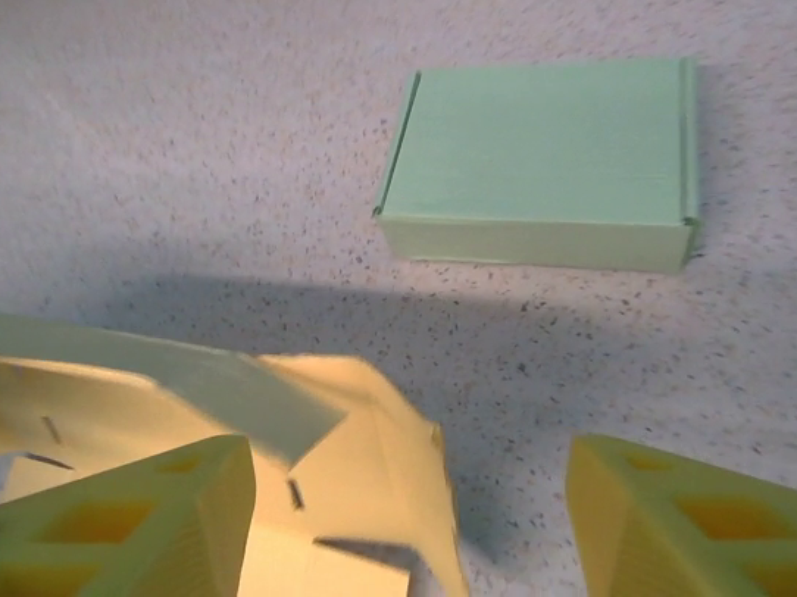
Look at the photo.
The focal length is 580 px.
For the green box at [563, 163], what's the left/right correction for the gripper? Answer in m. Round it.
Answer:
Should be 0.08 m right.
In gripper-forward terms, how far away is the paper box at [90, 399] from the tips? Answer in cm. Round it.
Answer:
13 cm more.
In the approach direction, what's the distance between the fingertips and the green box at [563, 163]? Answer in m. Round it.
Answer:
Approximately 0.20 m.
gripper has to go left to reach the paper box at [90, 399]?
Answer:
yes
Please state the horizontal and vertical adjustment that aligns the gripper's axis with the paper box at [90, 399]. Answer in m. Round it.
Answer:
Move 0.14 m left and 0.10 m down.
